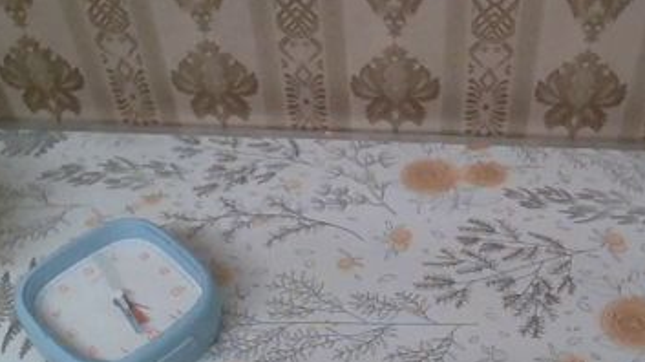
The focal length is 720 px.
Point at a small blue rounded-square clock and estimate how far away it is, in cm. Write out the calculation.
Position in the image: (119, 309)
Edges: (51, 360), (195, 257)
Apparent span = √((195 − 51)² + (360 − 257)²) = 177 px
Actual span ≈ 9.1 cm
Distance from the camera = focal length × actual span / apparent span = 720 × 9.1 / 177 = 37.0 cm
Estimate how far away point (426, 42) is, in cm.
52.2
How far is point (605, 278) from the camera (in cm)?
44.5
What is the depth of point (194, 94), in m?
0.567
